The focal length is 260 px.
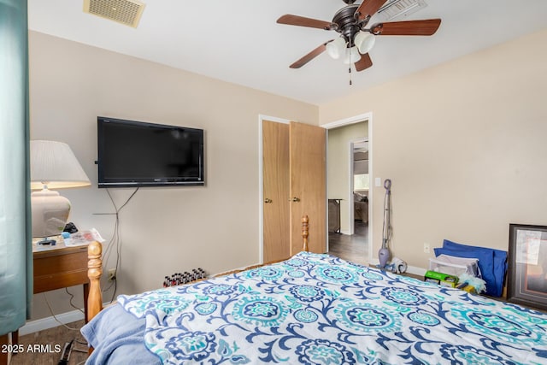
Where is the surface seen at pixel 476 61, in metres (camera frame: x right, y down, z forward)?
(2.10, -1.25, 2.72)

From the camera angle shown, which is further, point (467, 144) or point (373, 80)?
point (373, 80)

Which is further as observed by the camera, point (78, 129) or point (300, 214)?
point (300, 214)

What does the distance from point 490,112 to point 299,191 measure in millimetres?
2283

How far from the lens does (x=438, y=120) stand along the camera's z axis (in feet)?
9.86

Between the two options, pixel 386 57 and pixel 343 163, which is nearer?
pixel 386 57

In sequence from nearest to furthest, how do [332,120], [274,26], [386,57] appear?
1. [274,26]
2. [386,57]
3. [332,120]

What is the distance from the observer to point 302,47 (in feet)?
8.27

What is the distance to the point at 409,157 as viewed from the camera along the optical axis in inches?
128

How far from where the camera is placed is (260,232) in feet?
11.9

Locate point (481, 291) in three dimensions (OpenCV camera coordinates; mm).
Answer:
(1910, 996, 2416)

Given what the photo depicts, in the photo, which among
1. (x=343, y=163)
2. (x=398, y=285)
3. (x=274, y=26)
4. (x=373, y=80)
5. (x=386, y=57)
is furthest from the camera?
(x=343, y=163)

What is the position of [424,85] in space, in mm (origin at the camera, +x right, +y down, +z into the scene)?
(1788, -1155, 3119)

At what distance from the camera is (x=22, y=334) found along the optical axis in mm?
2094

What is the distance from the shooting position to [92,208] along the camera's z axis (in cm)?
241

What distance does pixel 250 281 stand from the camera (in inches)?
57.9

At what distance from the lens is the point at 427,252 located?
10.1 ft

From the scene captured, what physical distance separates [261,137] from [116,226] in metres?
2.03

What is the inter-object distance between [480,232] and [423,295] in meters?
1.99

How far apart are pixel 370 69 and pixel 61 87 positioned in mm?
3115

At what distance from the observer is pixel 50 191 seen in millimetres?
2018

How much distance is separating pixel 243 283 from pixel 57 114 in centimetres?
222

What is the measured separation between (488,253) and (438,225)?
525 mm
